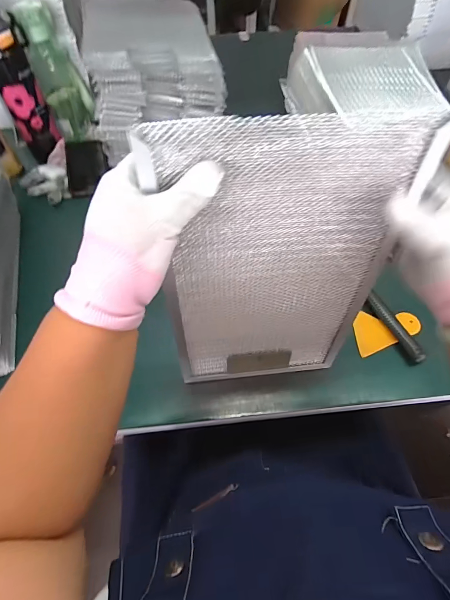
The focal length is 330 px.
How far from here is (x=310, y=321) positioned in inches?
15.21

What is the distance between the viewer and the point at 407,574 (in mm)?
190

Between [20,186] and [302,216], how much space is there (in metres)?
0.625

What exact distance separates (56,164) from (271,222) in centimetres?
63.4

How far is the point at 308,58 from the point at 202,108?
0.280 metres

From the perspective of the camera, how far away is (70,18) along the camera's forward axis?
668mm

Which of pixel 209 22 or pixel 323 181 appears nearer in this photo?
pixel 323 181

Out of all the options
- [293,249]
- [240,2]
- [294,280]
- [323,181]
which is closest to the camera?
[323,181]

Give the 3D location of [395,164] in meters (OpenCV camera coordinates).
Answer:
(0.119, -0.094, 0.235)

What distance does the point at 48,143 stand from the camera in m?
0.720

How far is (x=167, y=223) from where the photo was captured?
8.36 inches

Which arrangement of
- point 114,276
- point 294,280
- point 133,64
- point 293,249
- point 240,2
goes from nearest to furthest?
point 114,276, point 293,249, point 294,280, point 133,64, point 240,2

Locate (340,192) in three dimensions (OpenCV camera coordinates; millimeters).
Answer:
(88, -82, 255)

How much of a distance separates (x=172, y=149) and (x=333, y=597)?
0.275 meters

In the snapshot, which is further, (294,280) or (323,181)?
(294,280)

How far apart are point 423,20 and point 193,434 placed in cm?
108.0

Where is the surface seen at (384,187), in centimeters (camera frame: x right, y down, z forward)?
(11.9, -8.3, 25.0)

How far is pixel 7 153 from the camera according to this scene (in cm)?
68.1

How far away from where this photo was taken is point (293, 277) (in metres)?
0.324

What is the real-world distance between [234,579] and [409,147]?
31.1 centimetres

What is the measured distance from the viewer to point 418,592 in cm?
17.9

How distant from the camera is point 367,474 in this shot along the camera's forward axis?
1.531 feet

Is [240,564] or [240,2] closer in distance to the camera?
[240,564]
